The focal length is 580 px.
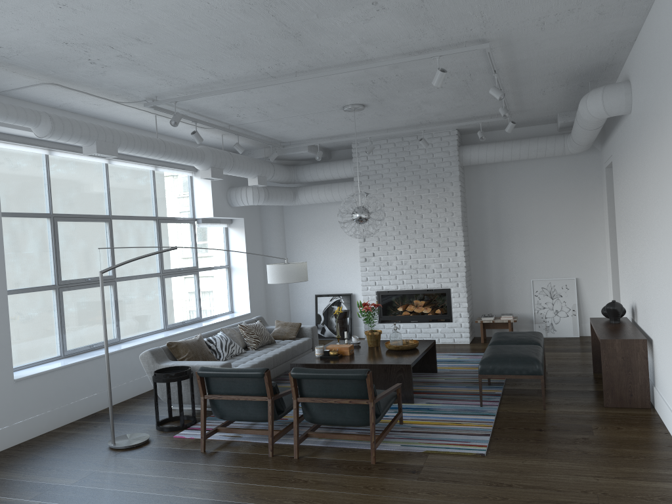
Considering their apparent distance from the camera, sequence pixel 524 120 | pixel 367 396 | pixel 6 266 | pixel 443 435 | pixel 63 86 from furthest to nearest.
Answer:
pixel 6 266 > pixel 524 120 > pixel 63 86 > pixel 443 435 > pixel 367 396

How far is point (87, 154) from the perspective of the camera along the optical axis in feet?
18.4

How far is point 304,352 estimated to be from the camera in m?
7.56

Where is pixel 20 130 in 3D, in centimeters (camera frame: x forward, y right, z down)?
(561, -304, -117)

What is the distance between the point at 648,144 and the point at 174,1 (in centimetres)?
381

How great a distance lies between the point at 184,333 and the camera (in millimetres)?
7872

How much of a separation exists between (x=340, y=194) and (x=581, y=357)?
4328mm

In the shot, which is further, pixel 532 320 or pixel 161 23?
pixel 532 320

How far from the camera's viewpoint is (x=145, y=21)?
393 cm

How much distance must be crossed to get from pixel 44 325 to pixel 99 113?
52.2 ft

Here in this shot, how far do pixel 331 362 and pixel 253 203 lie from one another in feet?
12.5

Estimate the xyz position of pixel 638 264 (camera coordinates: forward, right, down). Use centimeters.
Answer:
(569, 295, 12)

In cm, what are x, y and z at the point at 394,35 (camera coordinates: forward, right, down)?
(453, 45, -168)

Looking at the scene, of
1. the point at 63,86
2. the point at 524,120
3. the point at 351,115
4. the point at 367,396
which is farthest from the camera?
the point at 524,120

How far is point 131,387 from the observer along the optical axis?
268 inches

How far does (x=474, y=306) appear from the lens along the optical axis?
30.4 feet

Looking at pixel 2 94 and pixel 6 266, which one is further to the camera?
pixel 6 266

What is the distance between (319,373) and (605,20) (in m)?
3.50

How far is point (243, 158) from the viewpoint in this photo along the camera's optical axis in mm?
8208

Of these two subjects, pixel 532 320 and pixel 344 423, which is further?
pixel 532 320

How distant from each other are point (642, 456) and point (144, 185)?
82.9ft

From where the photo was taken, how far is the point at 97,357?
20.8ft

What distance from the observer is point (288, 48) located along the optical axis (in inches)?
183
